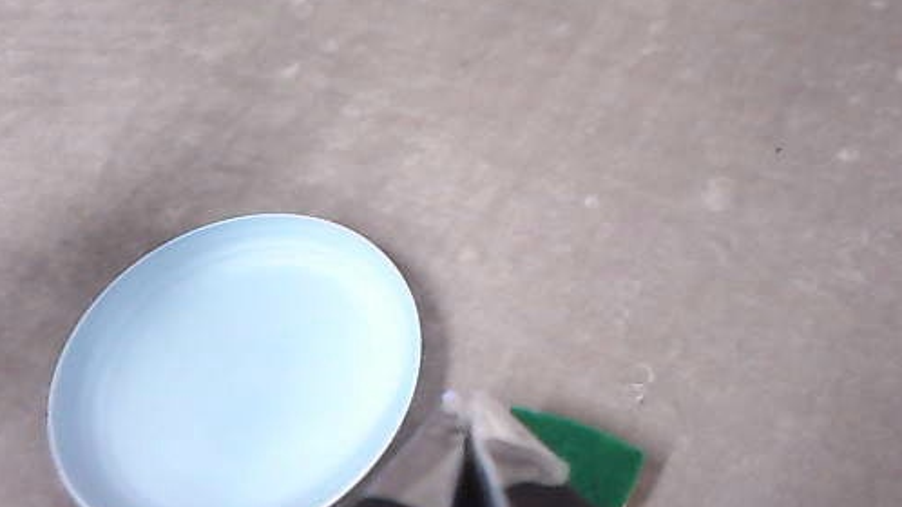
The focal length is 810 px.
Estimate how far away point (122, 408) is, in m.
0.45
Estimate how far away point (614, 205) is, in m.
0.50
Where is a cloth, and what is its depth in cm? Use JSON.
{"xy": [582, 469], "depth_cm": 37.5}
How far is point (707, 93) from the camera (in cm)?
54.8
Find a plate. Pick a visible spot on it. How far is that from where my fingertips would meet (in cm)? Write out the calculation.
Where the fingertips would meet: pixel (468, 421), depth ≈ 13.4 cm
Plate: pixel (239, 377), depth ≈ 45.3 cm
Forward = object depth - fingertip depth = 45.3 - 13.4 = 31.9 cm
Right of the fingertips ≈ -12.7 cm
Down from the fingertips ≈ 3.7 cm
Total distance = √(forward² + right² + down²) = √(31.9² + (-12.7)² + 3.7²) = 34.5 cm
